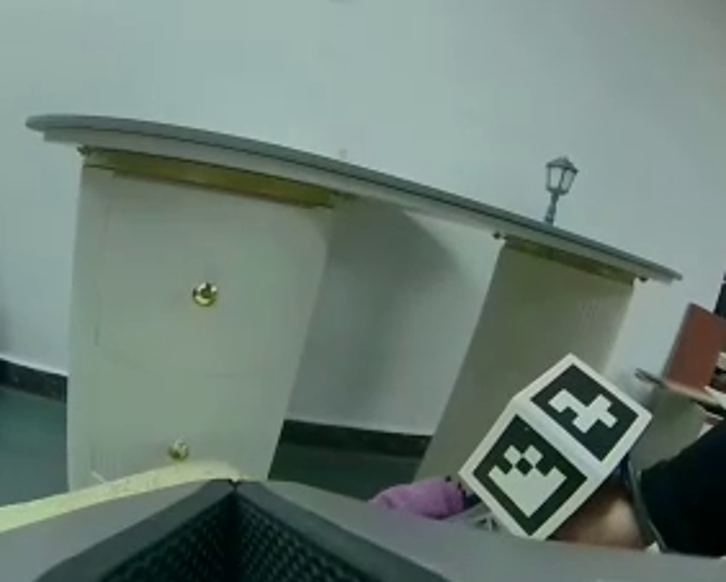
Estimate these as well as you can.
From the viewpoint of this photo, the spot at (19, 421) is 731 mm away.
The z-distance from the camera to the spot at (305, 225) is 473 mm.
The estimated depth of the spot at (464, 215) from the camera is 500 mm.
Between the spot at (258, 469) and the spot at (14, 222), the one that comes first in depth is the spot at (258, 469).
